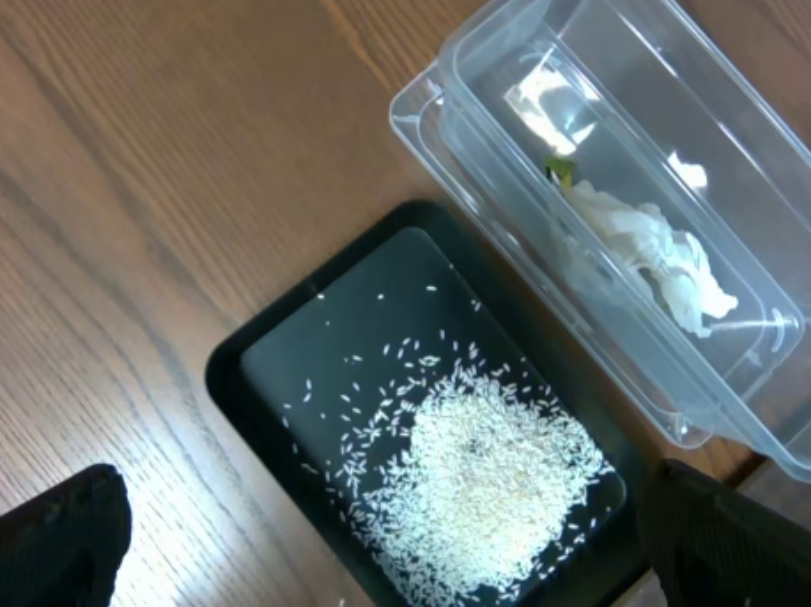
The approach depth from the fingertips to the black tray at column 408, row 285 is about 11.4 inches.
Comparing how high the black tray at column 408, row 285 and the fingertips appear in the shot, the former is higher.
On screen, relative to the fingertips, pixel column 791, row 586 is lower.
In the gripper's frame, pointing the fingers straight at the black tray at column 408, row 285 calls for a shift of 0.8 inches right and 4.0 inches down.
